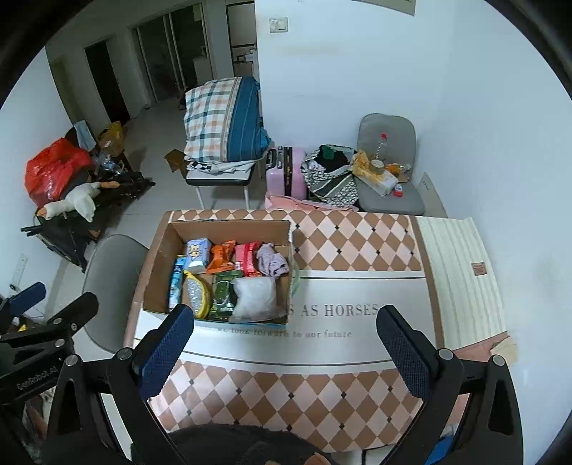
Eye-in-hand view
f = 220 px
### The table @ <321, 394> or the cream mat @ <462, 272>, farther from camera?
cream mat

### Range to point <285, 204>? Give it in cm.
116.1

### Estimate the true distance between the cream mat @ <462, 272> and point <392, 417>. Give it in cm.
48.3

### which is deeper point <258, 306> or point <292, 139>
point <292, 139>

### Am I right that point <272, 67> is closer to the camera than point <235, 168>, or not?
yep

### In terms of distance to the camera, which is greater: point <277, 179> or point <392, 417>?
point <277, 179>

